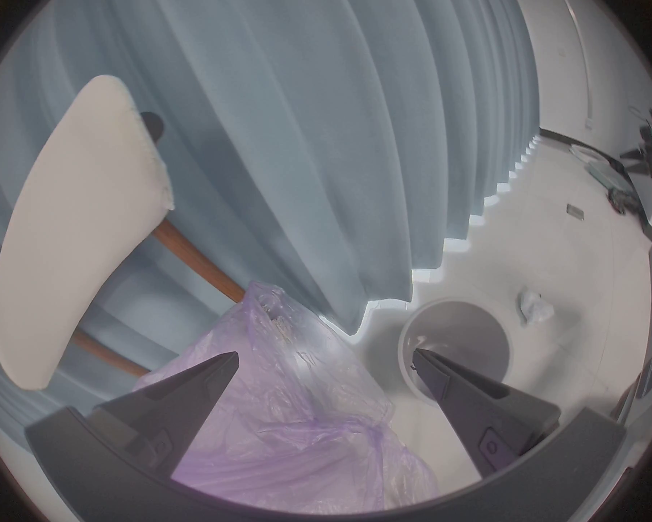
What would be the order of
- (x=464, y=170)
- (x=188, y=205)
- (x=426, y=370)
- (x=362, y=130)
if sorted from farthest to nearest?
(x=464, y=170)
(x=362, y=130)
(x=188, y=205)
(x=426, y=370)

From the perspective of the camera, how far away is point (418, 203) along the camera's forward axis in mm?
481

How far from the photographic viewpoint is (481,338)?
340 millimetres

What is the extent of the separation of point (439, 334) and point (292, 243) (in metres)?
0.46

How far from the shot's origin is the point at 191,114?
17.6 cm

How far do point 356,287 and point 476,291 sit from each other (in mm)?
444

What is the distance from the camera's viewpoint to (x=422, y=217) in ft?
1.67

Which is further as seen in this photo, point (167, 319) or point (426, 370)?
point (167, 319)

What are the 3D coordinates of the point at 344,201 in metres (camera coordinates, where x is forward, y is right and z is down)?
(0.396, 0.040, -0.129)

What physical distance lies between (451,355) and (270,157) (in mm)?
660

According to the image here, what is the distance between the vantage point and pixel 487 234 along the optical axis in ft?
2.22

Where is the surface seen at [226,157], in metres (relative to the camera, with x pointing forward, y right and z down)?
(0.222, -0.138, -0.145)

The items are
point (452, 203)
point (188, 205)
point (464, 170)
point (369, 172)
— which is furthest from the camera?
point (452, 203)

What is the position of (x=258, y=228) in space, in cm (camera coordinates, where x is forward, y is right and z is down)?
(32.3, -12.1, -5.9)

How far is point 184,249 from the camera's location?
0.707 feet

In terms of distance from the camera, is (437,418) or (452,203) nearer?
(437,418)

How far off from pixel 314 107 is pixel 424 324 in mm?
503

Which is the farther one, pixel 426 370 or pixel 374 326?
pixel 374 326

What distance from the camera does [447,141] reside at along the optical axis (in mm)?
445

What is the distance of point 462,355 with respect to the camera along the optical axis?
0.43 m

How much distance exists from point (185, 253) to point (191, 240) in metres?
0.03

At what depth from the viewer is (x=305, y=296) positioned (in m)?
0.55

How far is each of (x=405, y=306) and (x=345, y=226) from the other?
389 mm
